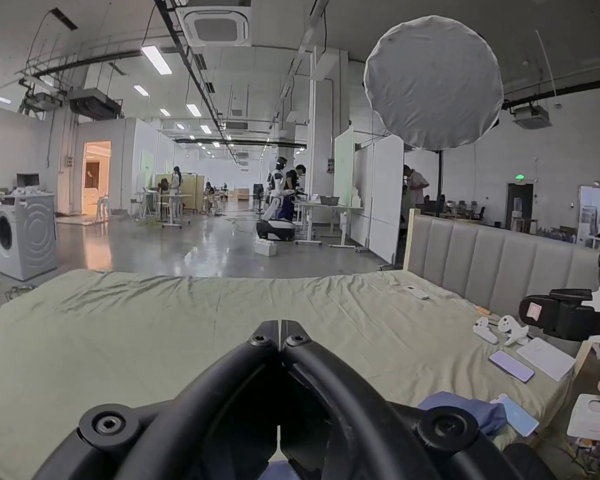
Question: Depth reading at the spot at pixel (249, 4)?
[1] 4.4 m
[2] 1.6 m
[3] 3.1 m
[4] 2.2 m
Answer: 4

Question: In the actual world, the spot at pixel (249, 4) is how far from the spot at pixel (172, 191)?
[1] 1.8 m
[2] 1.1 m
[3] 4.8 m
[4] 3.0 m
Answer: 3

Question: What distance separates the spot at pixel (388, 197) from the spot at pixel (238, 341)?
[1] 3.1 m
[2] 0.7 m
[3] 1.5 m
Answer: 1

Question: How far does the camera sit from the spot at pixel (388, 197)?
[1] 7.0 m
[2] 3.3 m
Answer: 2

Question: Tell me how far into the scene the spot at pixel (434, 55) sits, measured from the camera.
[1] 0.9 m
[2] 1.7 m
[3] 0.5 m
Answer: 1

